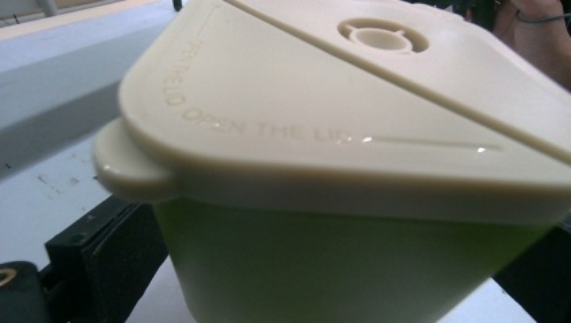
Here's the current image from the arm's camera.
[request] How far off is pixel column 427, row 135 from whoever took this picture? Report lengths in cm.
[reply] 3.2
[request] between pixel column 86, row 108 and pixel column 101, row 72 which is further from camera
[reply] pixel column 101, row 72
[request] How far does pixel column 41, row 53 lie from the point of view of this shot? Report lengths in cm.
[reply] 28.7
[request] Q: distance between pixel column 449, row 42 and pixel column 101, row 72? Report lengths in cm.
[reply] 30.4
